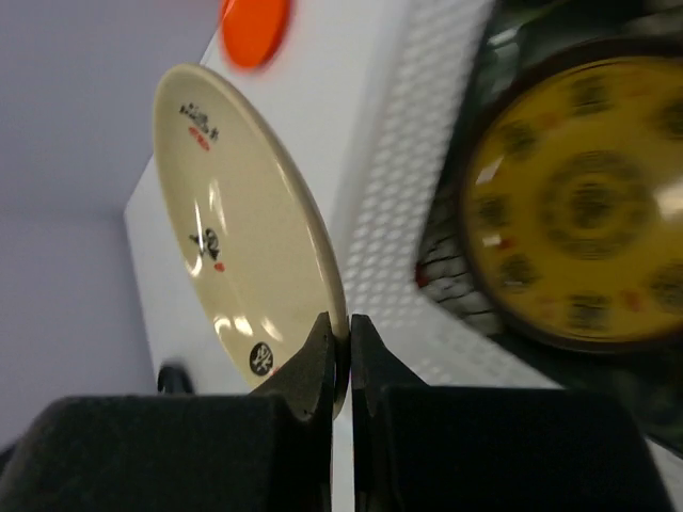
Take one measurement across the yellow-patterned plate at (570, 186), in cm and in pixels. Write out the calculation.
Physical size ≈ 14.7 cm
Opposite edges: (569, 49), (569, 348)
Size in the image = 348 − 49 = 299 px
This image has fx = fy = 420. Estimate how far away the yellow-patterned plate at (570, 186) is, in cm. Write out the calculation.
Depth = focal length × physical size ÷ size in the image = 420 × 14.7 ÷ 299 = 20.6 cm
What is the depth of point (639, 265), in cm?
18.8
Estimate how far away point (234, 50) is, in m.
0.55
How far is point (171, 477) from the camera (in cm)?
3.0
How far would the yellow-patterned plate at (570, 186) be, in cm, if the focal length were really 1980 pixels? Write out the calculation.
Depth = focal length × physical size ÷ size in the image = 1980 × 14.7 ÷ 299 = 97.3 cm
